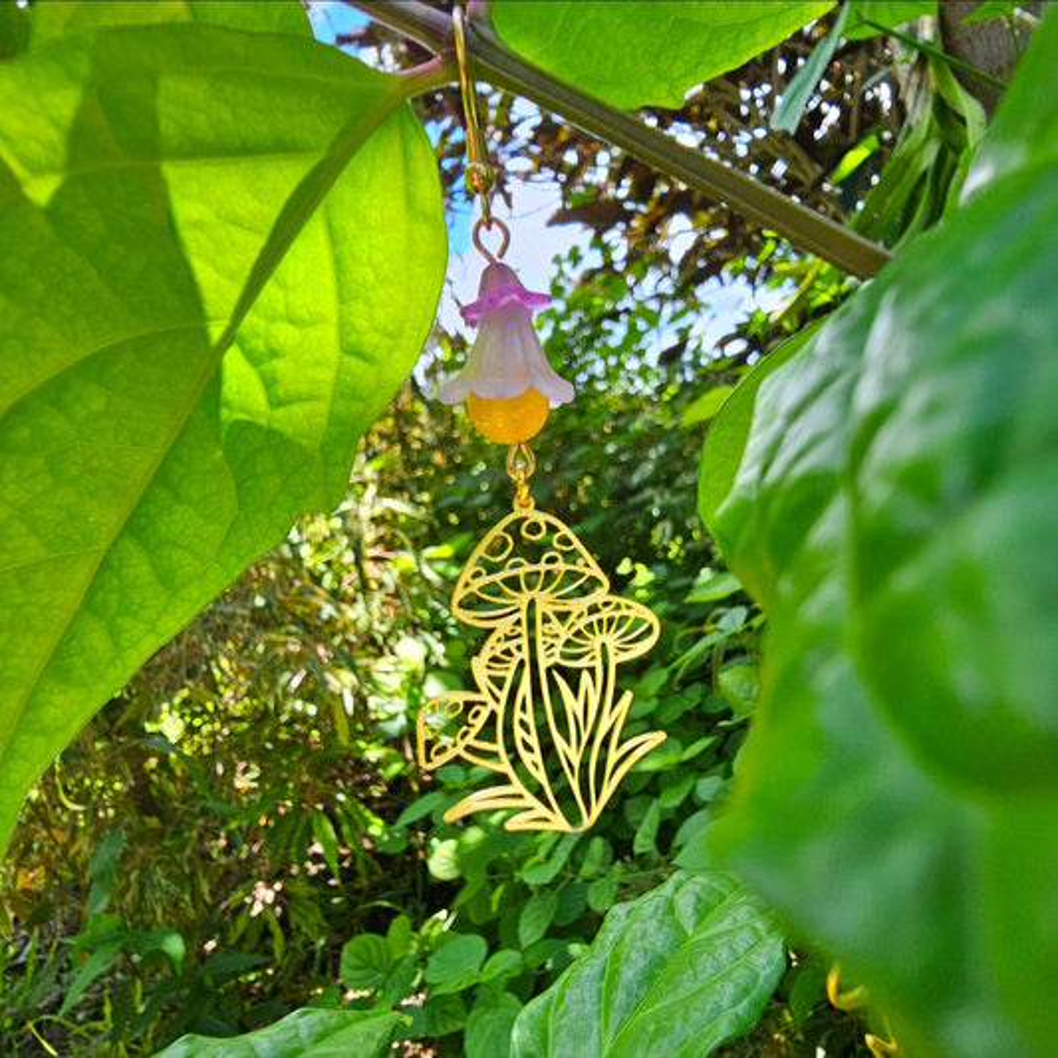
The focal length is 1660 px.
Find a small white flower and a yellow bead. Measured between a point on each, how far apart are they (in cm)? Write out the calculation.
Small white flower: at (505, 344), depth: about 20.6 cm
Yellow bead: at (509, 415), depth: about 21.0 cm
Gap across the image: about 0.9 cm
Depth gap = 21.0 - 20.6 = 0.4 cm
Straight-line distance = sqrt(gap across the image^2 + depth gap^2) = sqrt(0.9^2 + 0.4^2) = 1.0 cm
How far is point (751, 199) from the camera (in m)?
0.155
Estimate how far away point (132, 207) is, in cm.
14.1
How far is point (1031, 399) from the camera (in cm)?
10.4
